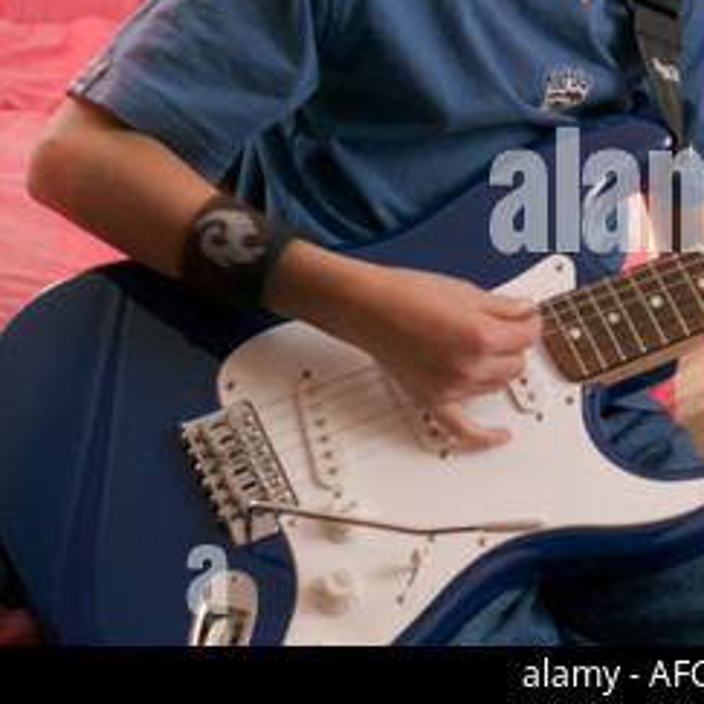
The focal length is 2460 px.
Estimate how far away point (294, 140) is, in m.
1.430
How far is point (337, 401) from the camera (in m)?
1.354
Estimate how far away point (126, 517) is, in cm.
128.8
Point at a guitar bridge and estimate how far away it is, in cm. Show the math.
Pixel: (239, 470)
Edge pixels: (215, 412), (265, 537)
Span in pixels = sqrt((265 - 215)**2 + (537 - 412)**2) = 135 px
Real span ~ 7.2 cm
Depth = focal length * real span / span in pixels = 2460 * 7.2 / 135 = 131.2 cm
